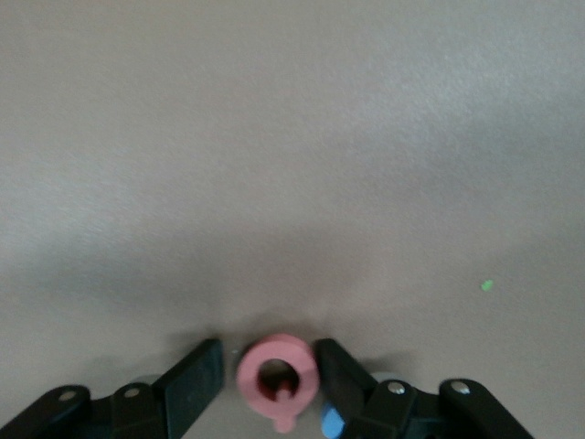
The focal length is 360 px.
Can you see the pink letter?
Yep.
